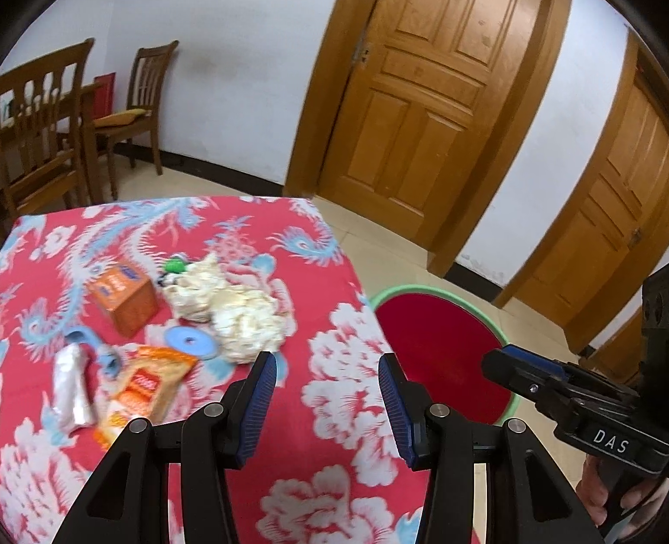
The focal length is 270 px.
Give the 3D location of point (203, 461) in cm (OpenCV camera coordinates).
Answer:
(-3.3, 4.7, 4.9)

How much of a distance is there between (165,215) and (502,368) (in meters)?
0.410

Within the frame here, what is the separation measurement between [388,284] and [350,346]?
3.264ft

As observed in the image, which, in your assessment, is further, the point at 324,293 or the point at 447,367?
the point at 447,367

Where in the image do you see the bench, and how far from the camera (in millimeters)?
(344, 340), 254 millimeters

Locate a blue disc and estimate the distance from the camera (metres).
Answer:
(191, 342), 0.200 metres

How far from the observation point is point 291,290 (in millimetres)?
284

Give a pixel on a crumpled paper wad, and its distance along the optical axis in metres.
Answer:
(232, 314), 0.183 metres

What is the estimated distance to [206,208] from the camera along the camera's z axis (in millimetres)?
352

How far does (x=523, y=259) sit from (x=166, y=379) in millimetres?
1521

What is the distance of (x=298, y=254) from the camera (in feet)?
1.088

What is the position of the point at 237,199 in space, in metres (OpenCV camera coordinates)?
(-0.152, -0.116, 0.391)

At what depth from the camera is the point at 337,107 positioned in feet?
4.172

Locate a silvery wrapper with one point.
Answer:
(72, 383)

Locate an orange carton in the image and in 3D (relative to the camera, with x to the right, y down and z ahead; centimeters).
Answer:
[124,297], at (-16.9, 1.7, 16.5)

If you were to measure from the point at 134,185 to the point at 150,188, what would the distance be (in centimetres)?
14.7

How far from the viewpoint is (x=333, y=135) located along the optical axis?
54.84 inches

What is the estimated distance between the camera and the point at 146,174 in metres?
1.407

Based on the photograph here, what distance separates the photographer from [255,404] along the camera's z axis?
0.083m

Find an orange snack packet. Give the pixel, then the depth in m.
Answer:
(150, 383), 0.146 m

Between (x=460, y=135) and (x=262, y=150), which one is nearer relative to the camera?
(x=460, y=135)

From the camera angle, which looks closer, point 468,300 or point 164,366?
point 164,366

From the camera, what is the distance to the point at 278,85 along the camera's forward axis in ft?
3.485
